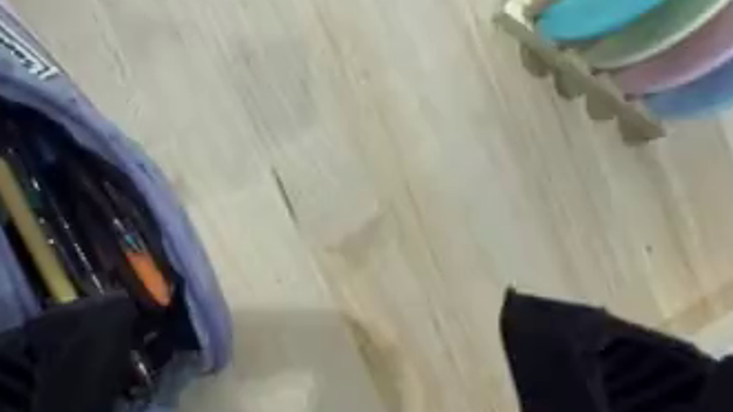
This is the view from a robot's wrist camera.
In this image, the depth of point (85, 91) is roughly 391 mm.
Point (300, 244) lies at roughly 422 mm from the camera.
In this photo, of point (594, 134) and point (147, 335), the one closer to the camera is point (147, 335).
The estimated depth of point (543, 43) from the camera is 469 mm.
